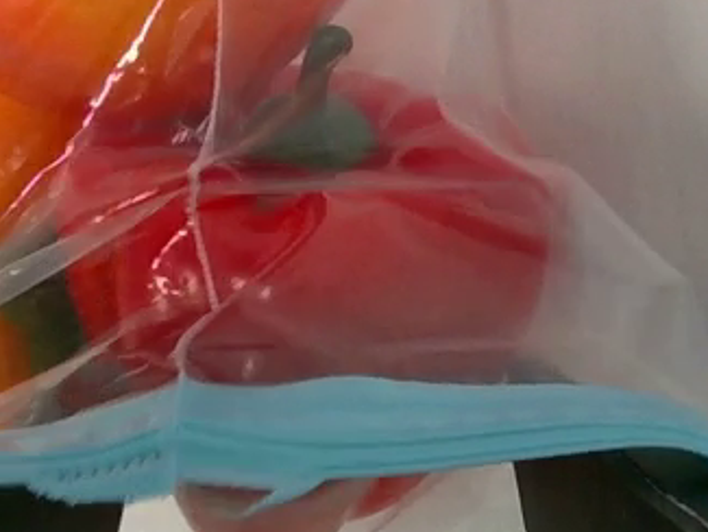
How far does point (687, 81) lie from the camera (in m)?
0.150

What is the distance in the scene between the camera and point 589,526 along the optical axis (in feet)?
0.351

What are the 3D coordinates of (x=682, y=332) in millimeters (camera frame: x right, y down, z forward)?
(57, 12, 150)

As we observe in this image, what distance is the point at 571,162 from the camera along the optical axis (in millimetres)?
161

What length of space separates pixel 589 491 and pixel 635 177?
0.225 ft

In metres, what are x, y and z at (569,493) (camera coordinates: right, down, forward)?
(0.029, 0.031, 0.116)

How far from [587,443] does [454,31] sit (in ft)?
0.301

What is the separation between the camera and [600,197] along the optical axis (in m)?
0.158

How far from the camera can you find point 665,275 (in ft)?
0.496

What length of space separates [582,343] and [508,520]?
0.042 m

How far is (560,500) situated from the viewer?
0.119 meters

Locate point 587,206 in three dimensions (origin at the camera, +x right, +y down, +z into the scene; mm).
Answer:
(43, -11, 158)

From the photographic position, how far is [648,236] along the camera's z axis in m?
0.153

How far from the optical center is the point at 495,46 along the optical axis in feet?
0.549

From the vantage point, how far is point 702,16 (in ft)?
0.486
